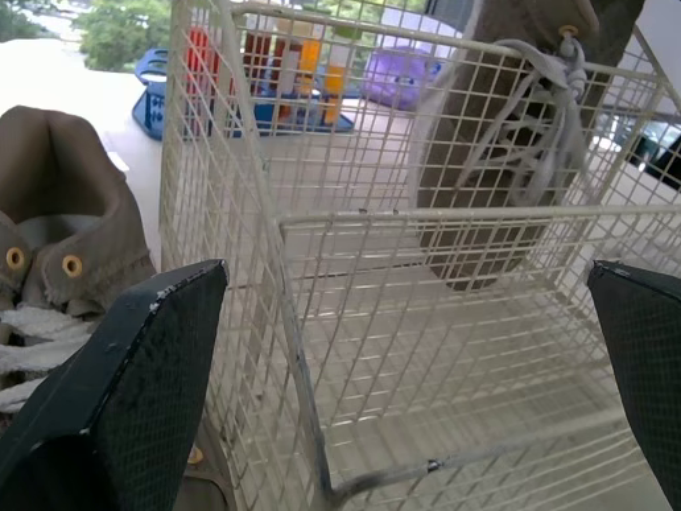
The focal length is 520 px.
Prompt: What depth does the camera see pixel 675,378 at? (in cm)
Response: Looks like 7.2 centimeters.

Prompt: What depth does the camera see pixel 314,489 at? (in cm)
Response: Looks like 11.3 centimeters.

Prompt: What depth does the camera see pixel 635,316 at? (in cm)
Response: Looks like 8.3 centimeters.

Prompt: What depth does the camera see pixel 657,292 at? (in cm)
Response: Looks like 7.8 centimeters.

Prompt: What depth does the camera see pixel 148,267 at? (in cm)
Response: Looks like 22.4 centimeters.

